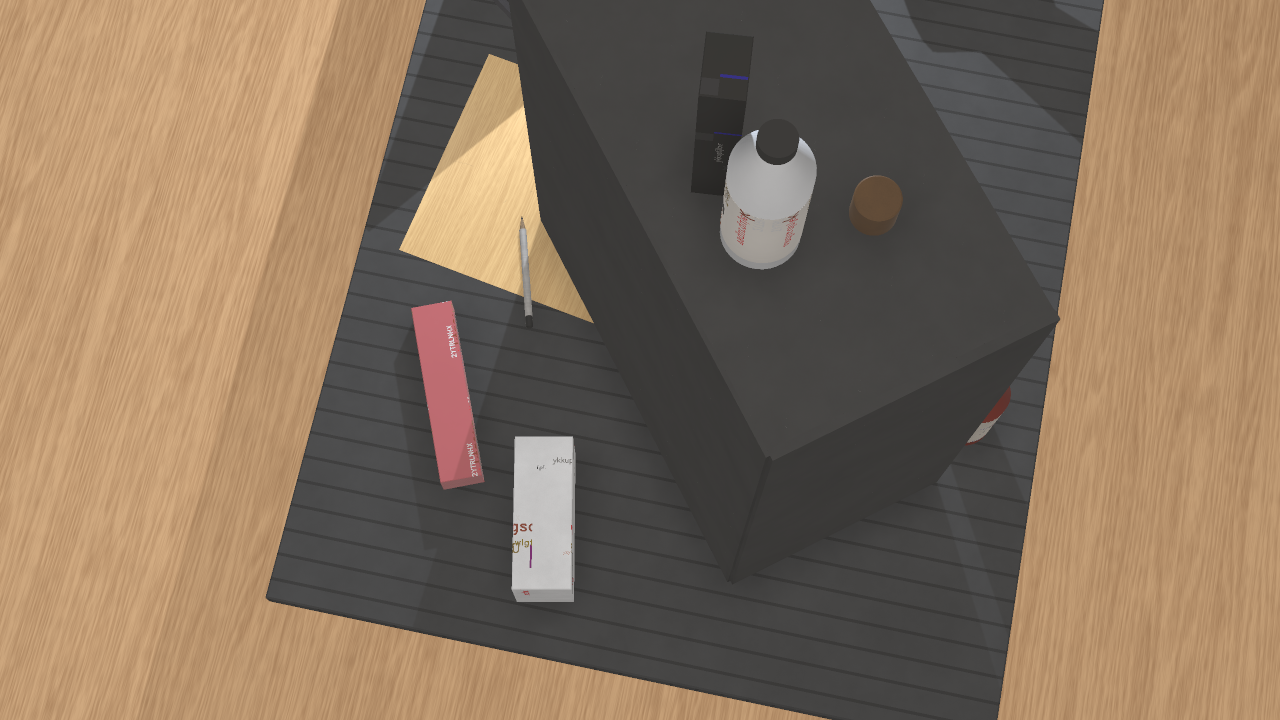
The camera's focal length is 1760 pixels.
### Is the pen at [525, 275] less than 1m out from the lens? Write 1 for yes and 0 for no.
0

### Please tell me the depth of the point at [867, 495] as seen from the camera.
It's 1.81m away.

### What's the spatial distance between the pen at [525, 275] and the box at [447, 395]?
Best guess: 0.18m.

